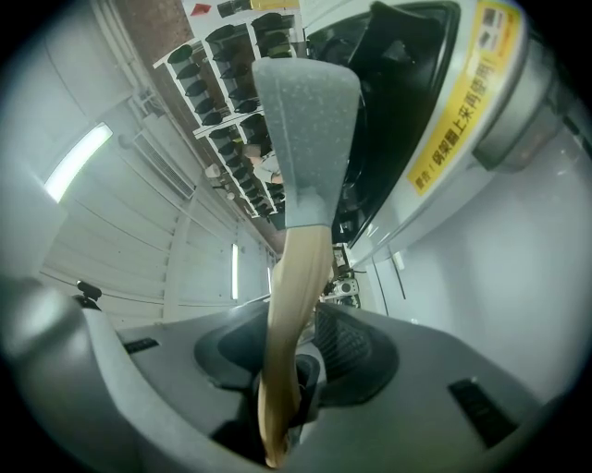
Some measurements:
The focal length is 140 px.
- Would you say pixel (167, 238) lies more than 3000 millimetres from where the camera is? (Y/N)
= N.
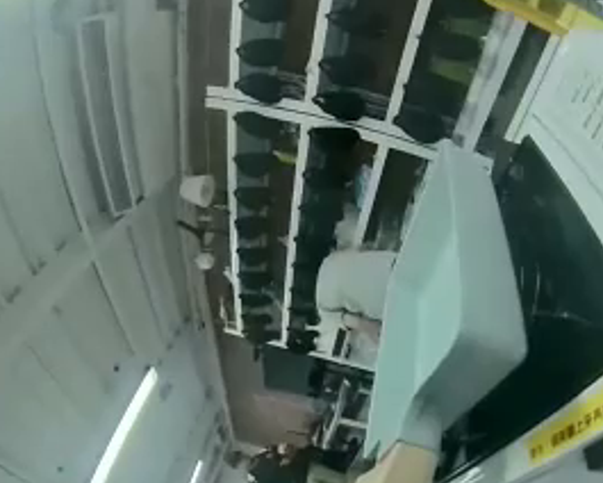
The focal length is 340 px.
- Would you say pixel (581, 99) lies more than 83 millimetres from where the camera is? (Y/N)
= Y.
